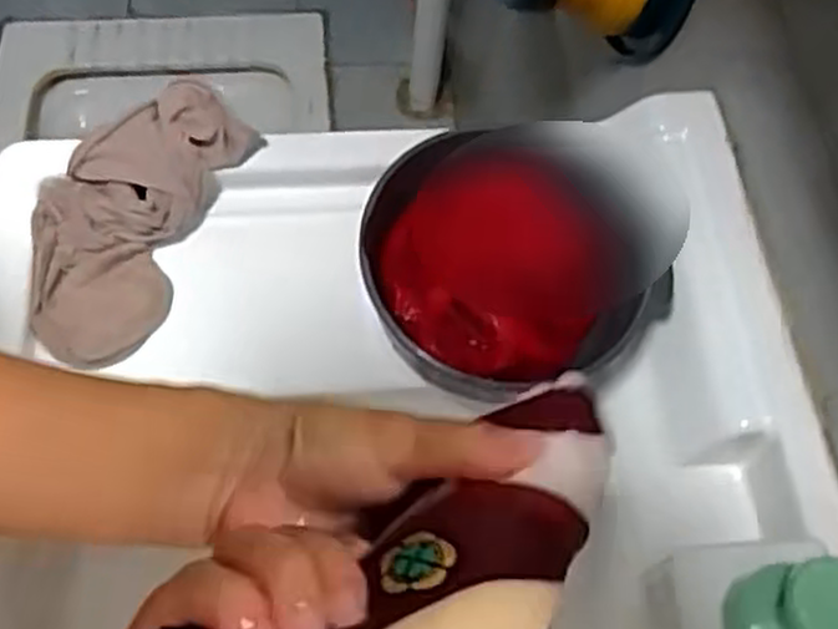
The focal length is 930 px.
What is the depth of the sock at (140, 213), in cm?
56.7
